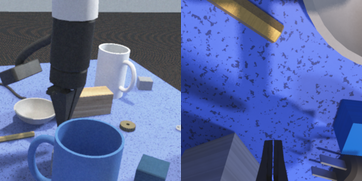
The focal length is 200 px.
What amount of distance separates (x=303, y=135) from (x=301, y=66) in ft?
0.162

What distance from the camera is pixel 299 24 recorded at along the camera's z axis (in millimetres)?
93

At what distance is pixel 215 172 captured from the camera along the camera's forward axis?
0.354 feet

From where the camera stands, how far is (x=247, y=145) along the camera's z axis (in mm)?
137

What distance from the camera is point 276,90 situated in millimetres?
113

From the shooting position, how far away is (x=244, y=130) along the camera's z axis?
0.428ft

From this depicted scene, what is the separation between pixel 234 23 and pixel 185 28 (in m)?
0.024

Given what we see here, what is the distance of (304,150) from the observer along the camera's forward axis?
137 mm

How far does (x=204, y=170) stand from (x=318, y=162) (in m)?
0.078

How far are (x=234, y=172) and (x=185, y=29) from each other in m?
0.080

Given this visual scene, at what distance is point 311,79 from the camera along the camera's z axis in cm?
10.8

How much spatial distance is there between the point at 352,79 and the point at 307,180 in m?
0.091

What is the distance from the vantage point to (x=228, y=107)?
0.398ft

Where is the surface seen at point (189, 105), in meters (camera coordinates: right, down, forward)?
(-0.049, 0.009, 0.122)

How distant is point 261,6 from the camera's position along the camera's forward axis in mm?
90

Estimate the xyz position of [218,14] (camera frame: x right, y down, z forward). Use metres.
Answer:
(-0.024, -0.035, 0.093)

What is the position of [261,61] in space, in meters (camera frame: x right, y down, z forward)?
(-0.005, -0.015, 0.104)
